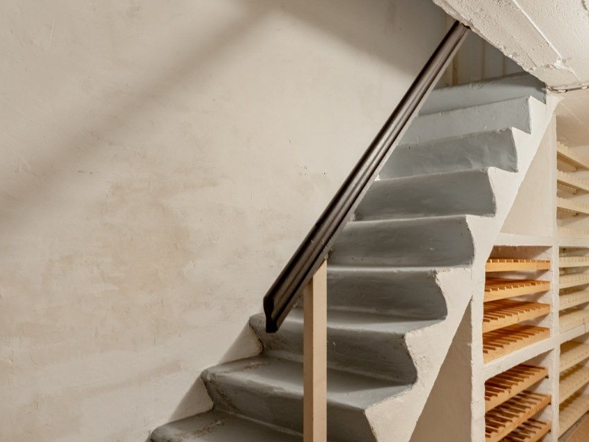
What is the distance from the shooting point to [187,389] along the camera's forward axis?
1910 mm

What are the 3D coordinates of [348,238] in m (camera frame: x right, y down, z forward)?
(0.28, 0.09, 2.28)

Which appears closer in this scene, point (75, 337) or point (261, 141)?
point (75, 337)

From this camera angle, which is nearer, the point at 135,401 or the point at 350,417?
the point at 350,417

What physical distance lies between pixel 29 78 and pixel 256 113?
0.83 meters

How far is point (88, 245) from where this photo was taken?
1.69 m

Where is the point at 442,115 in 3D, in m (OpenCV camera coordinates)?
(0.92, -0.64, 2.76)

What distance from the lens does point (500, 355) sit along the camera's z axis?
2.15 m

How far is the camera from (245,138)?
210cm

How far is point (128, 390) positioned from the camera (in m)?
1.76

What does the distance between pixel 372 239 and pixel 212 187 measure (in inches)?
29.4

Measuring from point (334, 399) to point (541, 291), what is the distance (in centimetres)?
183

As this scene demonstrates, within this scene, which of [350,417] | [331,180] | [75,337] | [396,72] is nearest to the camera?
[350,417]

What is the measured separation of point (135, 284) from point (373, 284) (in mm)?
898

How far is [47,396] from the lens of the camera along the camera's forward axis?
158 centimetres

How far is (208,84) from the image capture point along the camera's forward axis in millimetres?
2004

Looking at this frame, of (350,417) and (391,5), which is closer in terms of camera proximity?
(350,417)

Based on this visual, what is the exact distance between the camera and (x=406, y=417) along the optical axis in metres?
1.44

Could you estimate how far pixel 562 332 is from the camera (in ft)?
9.29

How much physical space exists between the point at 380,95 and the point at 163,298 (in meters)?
1.68

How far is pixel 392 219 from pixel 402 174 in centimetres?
47

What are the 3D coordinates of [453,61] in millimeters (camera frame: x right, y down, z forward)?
(1235, -1213, 3469)

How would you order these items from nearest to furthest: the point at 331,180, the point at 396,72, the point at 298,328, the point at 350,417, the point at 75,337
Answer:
1. the point at 350,417
2. the point at 75,337
3. the point at 298,328
4. the point at 331,180
5. the point at 396,72
